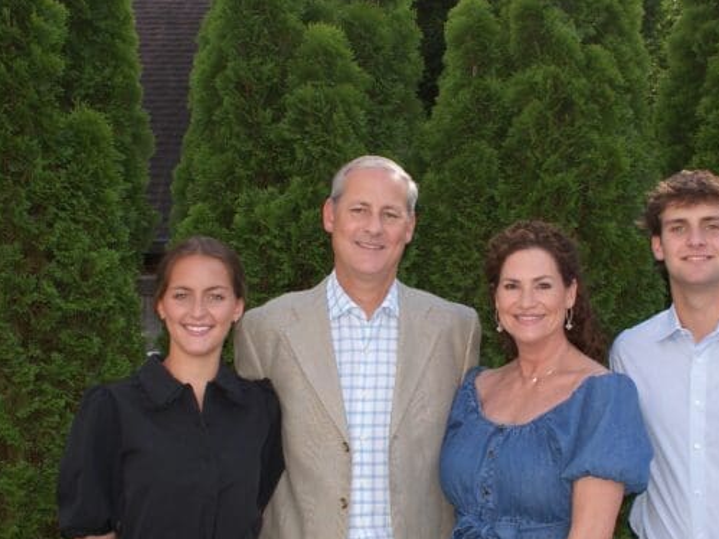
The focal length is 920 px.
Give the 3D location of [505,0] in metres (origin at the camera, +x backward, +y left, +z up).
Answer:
(-3.69, -0.59, 1.08)

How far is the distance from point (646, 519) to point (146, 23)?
10227 millimetres

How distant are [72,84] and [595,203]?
6.55ft

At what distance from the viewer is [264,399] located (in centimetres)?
242

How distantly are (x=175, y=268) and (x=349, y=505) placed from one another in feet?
2.51

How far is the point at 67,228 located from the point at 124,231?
0.21 m

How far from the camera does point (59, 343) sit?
3.29 m

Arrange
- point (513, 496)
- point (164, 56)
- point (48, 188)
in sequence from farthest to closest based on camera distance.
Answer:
1. point (164, 56)
2. point (48, 188)
3. point (513, 496)

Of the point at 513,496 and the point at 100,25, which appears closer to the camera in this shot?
the point at 513,496

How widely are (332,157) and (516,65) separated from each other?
2.75 feet

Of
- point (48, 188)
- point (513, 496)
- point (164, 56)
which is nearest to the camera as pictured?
point (513, 496)

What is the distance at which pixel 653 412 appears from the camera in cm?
242

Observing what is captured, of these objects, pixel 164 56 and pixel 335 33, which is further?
pixel 164 56

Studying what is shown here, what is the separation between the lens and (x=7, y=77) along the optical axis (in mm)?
3301

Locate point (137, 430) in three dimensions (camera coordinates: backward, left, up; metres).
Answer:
(-2.23, 0.53, -0.38)

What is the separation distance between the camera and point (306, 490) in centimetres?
243

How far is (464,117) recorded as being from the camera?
142 inches

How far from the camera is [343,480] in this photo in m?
2.41

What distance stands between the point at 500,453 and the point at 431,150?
1713 millimetres

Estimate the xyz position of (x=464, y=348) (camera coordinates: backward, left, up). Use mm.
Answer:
(-2643, -307, -228)

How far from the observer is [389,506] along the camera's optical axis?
243 cm

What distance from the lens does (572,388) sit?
223 centimetres
